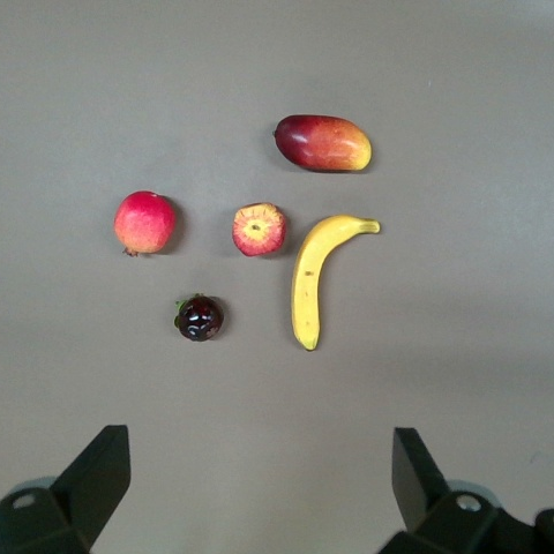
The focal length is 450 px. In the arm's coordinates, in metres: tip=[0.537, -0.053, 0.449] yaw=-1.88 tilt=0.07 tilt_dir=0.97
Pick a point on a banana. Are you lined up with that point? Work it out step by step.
Banana: at (311, 278)
Spot straight below the gripper: (302, 308)
Gap right in the image ~ 0.012 m
Gap up in the image ~ 0.037 m
Image right, in the arm's axes = (cos(yaw), sin(yaw)) = (cos(-1.88), sin(-1.88)) = (-0.304, -0.953)
Image up, in the arm's axes = (-sin(yaw), cos(yaw)) = (0.953, -0.304)
Move = gap right * image right + gap up * image up = 0.012 * (-0.304, -0.953) + 0.037 * (0.953, -0.304) = (0.032, -0.023) m
New position = tip + move = (0.537, -0.053) + (0.032, -0.023) = (0.569, -0.076) m
Length of the move = sqrt(0.032**2 + (-0.023)**2) = 0.039 m
Lined up (within 0.02 m)? 0.039 >= 0.02, so no
